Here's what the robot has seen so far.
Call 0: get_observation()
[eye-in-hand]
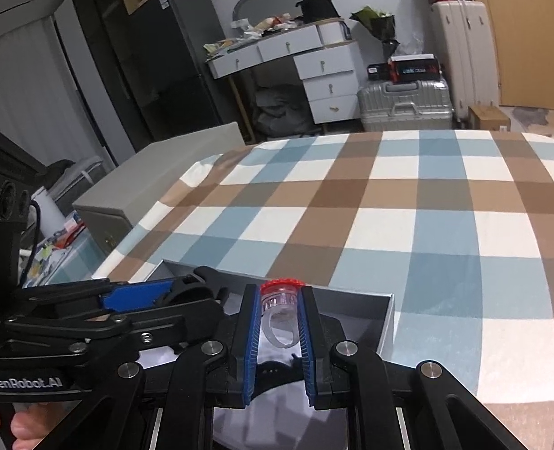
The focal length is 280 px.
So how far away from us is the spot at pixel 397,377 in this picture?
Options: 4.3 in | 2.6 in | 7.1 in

2.6 in

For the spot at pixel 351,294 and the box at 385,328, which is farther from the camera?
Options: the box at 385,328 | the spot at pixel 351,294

the spot at pixel 351,294

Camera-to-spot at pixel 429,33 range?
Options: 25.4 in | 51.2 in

51.2 in

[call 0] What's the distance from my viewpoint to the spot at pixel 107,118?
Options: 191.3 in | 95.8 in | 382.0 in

95.8 in

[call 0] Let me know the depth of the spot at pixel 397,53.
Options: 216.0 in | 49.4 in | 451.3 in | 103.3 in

49.4 in

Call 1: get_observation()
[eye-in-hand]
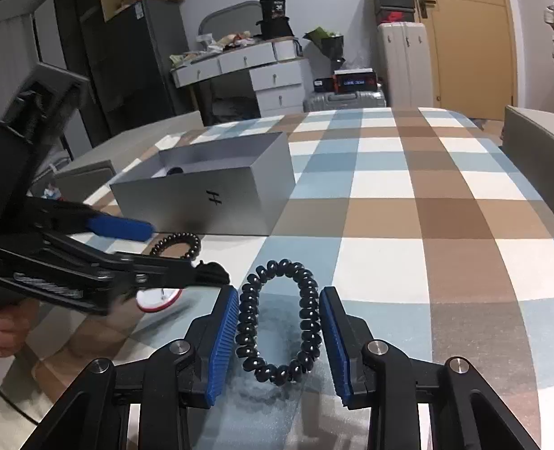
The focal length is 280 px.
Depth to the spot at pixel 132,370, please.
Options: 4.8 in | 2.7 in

2.7 in

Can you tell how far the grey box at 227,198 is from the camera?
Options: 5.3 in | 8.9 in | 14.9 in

8.9 in

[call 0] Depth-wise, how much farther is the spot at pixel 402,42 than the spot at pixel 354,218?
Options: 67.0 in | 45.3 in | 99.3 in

45.3 in

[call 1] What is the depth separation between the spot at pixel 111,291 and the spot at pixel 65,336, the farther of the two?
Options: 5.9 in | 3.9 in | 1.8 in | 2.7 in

2.7 in

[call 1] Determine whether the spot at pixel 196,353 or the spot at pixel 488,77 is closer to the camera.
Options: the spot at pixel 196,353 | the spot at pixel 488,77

the spot at pixel 196,353

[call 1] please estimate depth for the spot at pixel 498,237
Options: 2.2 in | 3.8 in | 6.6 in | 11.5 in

6.6 in

